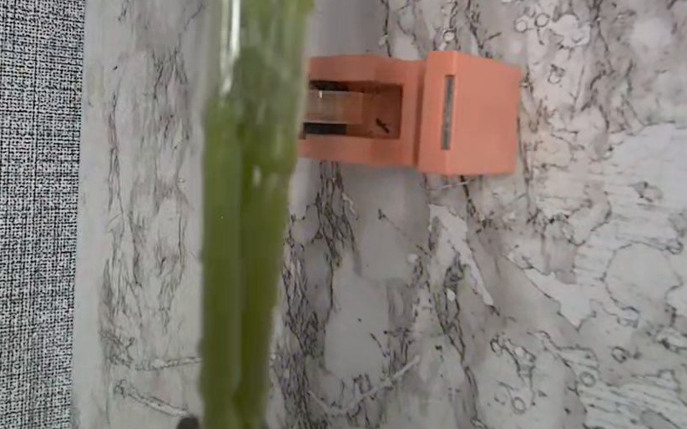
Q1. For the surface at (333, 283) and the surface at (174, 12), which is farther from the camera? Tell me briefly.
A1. The surface at (174, 12) sits farther back.

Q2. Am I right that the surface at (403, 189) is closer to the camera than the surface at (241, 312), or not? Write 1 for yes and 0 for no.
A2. 0

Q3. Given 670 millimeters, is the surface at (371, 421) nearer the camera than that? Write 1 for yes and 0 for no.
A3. 1

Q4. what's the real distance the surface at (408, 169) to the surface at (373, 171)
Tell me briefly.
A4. Somewhere around 20 millimeters.

